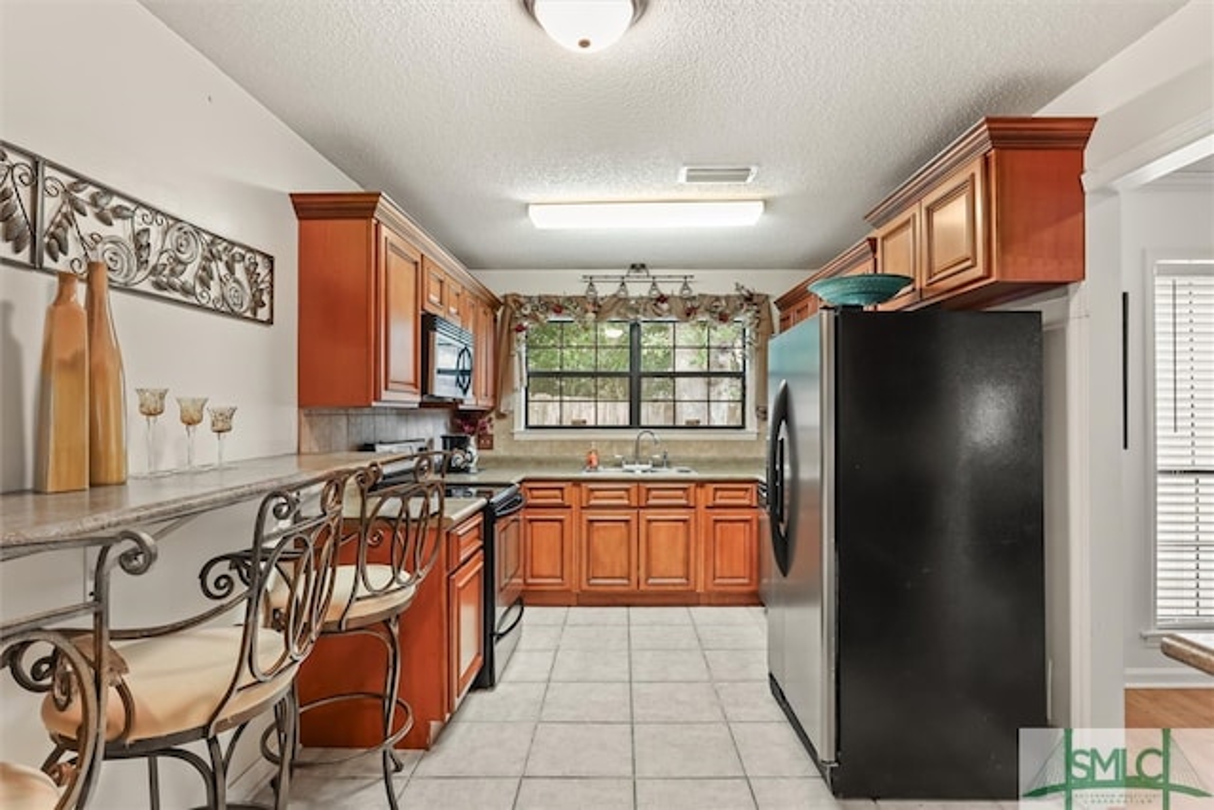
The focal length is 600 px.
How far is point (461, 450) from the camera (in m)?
4.45
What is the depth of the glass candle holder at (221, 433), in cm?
191.9
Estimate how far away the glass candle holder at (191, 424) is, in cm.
176.7
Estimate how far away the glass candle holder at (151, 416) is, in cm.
163.7
